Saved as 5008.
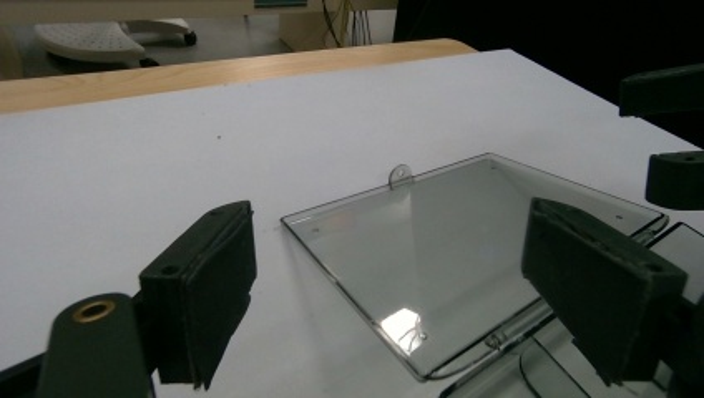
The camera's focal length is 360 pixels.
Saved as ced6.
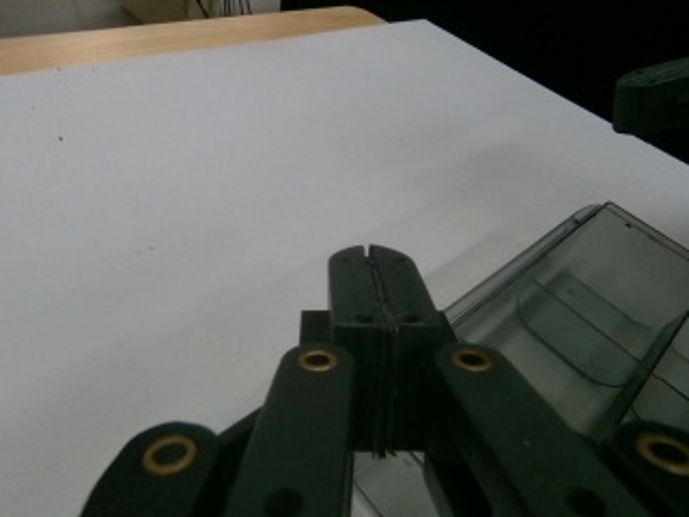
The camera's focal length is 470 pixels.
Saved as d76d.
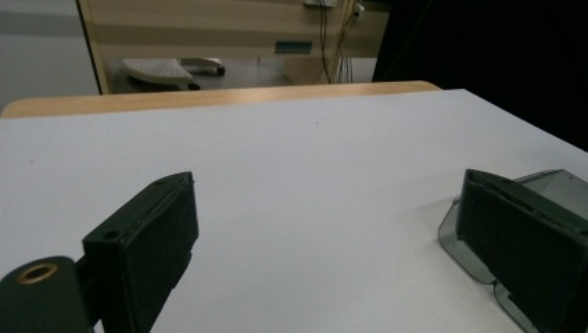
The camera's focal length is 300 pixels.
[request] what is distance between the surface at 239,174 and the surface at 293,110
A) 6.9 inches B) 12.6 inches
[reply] A
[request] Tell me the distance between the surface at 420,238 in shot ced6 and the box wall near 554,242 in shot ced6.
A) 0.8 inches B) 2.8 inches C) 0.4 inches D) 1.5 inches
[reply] B
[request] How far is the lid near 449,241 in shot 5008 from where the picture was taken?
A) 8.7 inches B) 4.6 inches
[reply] A
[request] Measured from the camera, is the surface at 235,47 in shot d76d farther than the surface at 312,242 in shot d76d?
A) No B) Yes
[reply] B
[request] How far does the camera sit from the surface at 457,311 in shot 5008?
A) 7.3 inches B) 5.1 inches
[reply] A
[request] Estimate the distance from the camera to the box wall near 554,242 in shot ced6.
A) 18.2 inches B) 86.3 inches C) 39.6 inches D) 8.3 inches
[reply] D
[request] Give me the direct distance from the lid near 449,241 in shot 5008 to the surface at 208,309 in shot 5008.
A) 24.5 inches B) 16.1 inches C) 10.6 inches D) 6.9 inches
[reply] D
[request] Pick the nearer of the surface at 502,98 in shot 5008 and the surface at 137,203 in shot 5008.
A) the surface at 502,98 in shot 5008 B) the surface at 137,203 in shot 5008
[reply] B
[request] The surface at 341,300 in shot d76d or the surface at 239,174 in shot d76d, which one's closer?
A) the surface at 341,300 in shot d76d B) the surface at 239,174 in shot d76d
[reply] A
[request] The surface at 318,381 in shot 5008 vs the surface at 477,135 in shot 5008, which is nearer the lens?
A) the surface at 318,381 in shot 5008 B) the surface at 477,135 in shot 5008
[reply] A
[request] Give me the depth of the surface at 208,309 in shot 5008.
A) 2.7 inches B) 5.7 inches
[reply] A
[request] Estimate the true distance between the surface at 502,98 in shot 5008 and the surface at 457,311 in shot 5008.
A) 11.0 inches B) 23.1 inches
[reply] A
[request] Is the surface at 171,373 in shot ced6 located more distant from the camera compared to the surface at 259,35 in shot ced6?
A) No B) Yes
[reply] A
